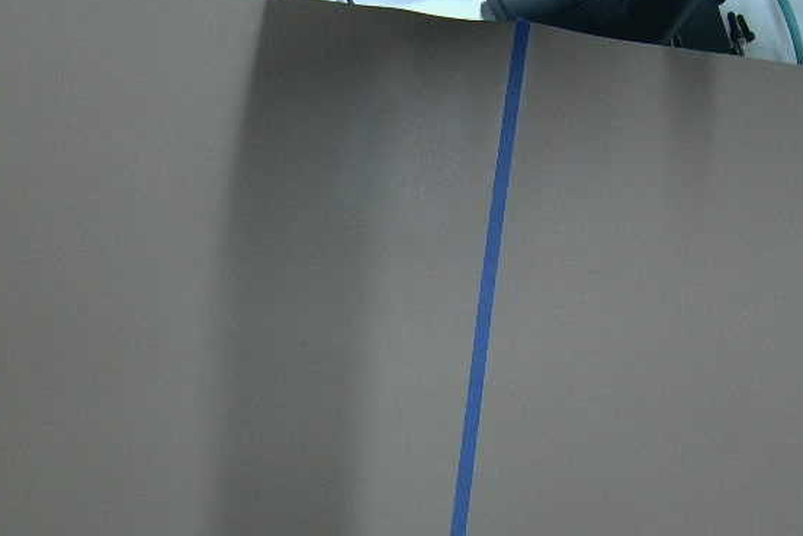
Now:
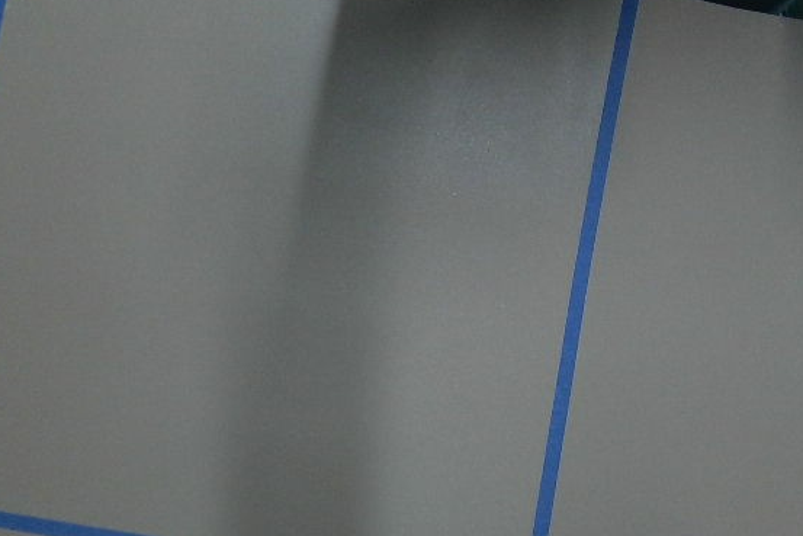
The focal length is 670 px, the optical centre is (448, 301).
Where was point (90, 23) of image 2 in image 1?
[28, 77]
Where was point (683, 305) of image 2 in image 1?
[583, 311]
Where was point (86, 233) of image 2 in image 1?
[26, 268]
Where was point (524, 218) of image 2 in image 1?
[433, 237]
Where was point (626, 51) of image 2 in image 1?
[520, 82]
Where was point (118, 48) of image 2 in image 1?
[54, 98]
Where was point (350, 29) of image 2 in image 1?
[267, 73]
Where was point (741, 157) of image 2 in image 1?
[630, 173]
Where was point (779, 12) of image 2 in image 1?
[663, 41]
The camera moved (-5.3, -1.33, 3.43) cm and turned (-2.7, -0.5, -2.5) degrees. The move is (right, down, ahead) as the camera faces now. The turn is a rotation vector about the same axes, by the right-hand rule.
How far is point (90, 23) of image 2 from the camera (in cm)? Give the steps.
Same point in image 1: (28, 77)
Lens distortion: small
Corrected for the turn = (28, 77) rotated by (2.7, 0.5, 2.5) degrees = (40, 24)
Parallax in x = 40 − 90 = -50 px
Pixels from centre = 40 − 448 = -408 px
Depth = (focal length × move right − pixels from centre × move ahead) / parallax = (670 × (-5.3) − (-408) × 3.43) / (-50) = (-3551 − (-1399.44)) / (-50) = -2151.56 / (-50) = 43.0 cm
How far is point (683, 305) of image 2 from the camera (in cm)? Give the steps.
Same point in image 1: (583, 311)
Lens distortion: small
Corrected for the turn = (583, 311) rotated by (2.7, 0.5, 2.5) degrees = (589, 285)
Parallax in x = 589 − 683 = -94 px
Pixels from centre = 589 − 448 = 141 px
Depth = (focal length × move right − pixels from centre × move ahead) / parallax = (670 × (-5.3) − 141 × 3.43) / (-94) = (-3551 − 483.63) / (-94) = -4034.63 / (-94) = 42.9 cm
